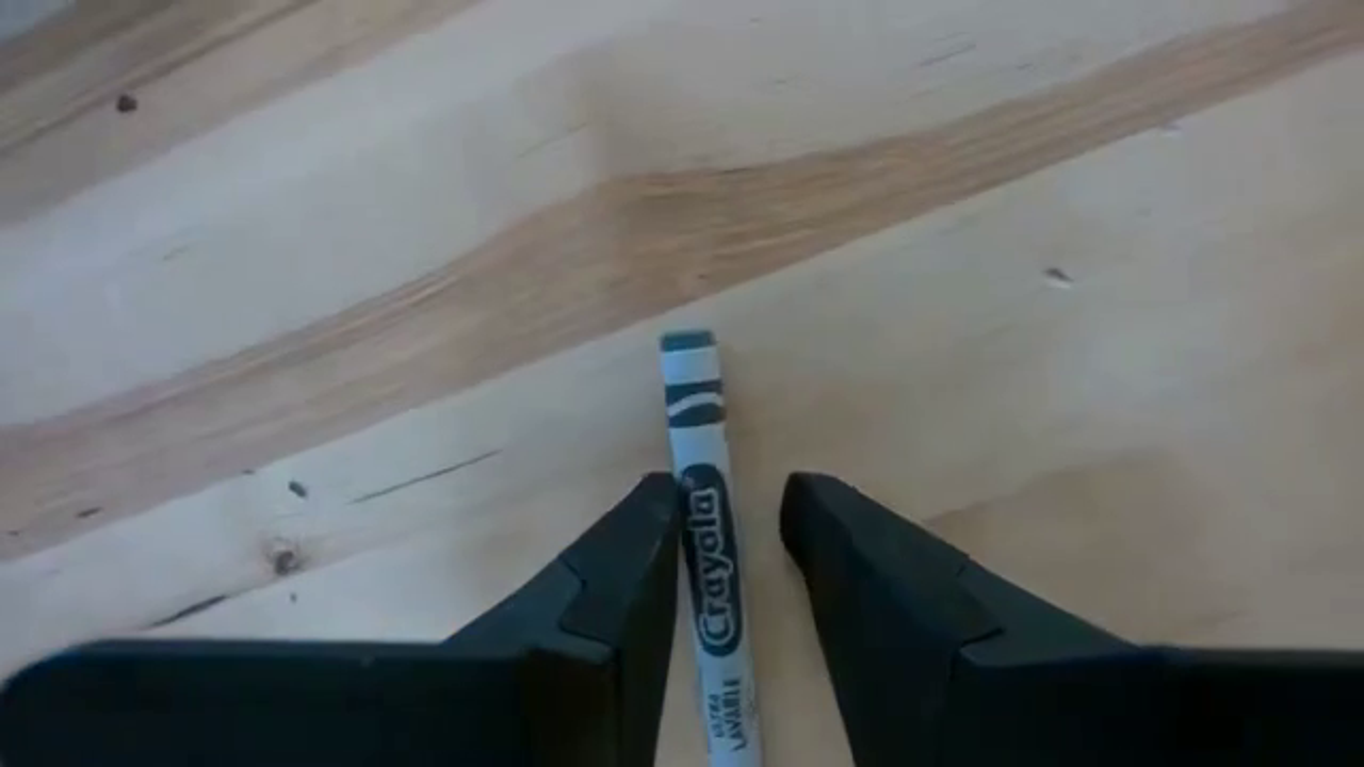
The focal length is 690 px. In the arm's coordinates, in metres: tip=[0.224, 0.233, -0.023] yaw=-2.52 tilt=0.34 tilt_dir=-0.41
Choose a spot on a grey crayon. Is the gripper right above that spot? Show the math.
Grey crayon: at (704, 512)
Where the gripper would land: (750, 509)
Gap right in the picture ≈ -0.005 m
Gap up in the picture ≈ 0.003 m
Picture right, in the arm's axes = (cos(yaw), sin(yaw)) = (cos(-2.52), sin(-2.52)) = (-0.813, -0.582)
Picture up, in the arm's axes = (-sin(yaw), cos(yaw)) = (0.582, -0.813)
Move = gap right × picture right + gap up × picture up = -0.005 × (-0.813, -0.582) + 0.003 × (0.582, -0.813) = (0.006, 0.000) m
Target = tip + move = (0.224, 0.233) + (0.006, 0.000) = (0.230, 0.233) m
Length of the move = √(0.006² + 0.000²) = 0.006 m
Lined up (within 0.02 m)? 0.006 < 0.02, so yes
